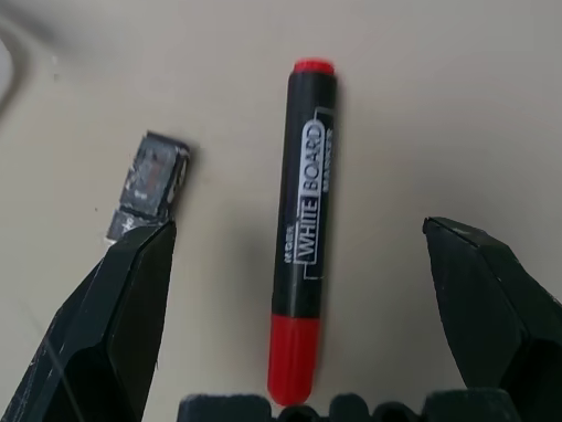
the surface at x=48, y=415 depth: 0.064 metres
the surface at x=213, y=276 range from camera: 0.163 metres
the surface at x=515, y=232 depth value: 0.166 metres
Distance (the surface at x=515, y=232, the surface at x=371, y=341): 0.068 metres
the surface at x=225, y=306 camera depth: 0.162 metres
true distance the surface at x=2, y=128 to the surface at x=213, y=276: 0.101 metres
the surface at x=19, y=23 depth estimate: 0.168 metres
